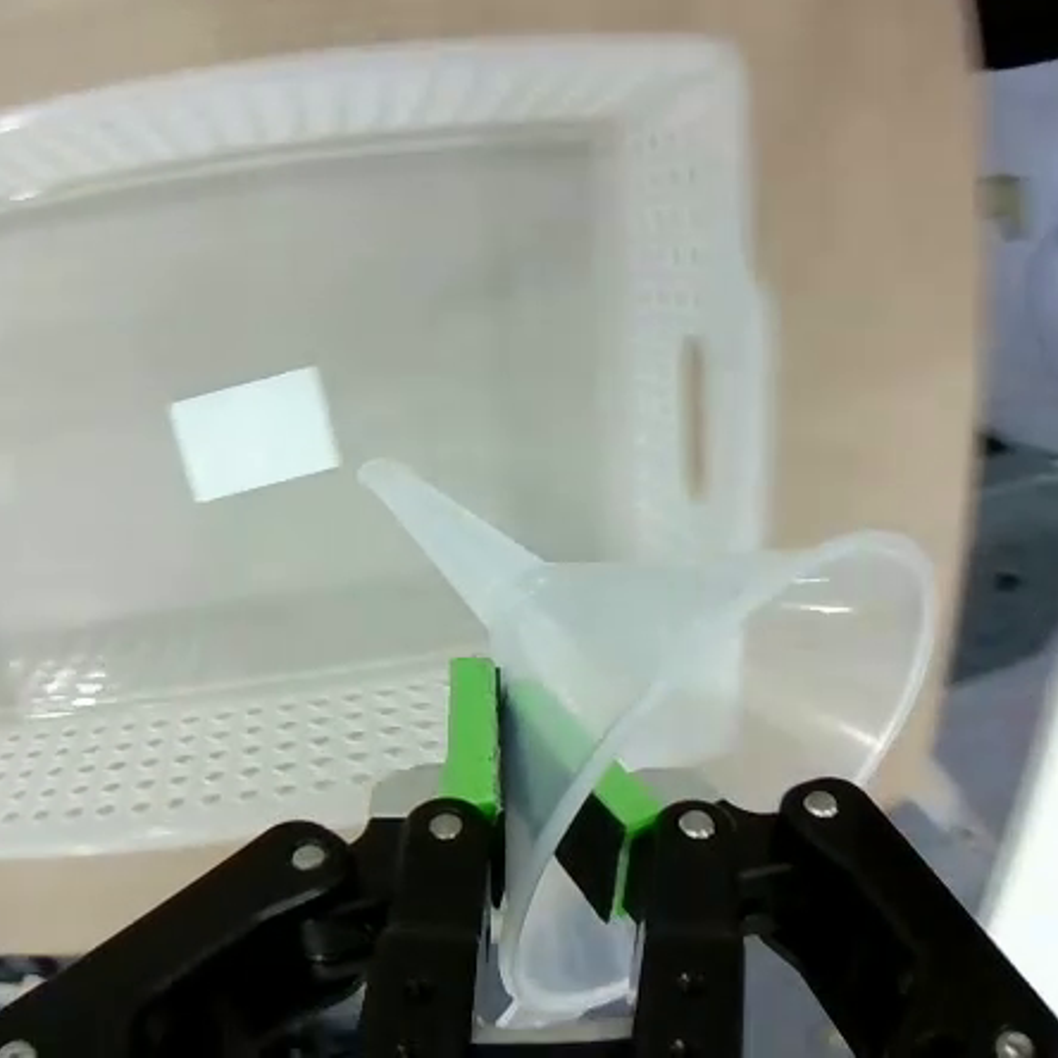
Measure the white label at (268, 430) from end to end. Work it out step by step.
Real size ≈ 5.3 cm
Edges: (179, 454), (326, 416)
Size in the image = sqrt((326 - 179)^2 + (454 - 416)^2) = 152 px
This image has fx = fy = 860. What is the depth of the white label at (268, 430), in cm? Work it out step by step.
Distance from the camera = focal length * real size / size in the image = 860 * 5.3 / 152 = 30.0 cm
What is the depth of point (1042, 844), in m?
0.453
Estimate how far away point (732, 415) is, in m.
0.244
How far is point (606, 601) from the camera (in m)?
0.141
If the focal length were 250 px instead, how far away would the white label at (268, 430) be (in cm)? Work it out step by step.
Distance from the camera = focal length * real size / size in the image = 250 * 5.3 / 152 = 8.7 cm
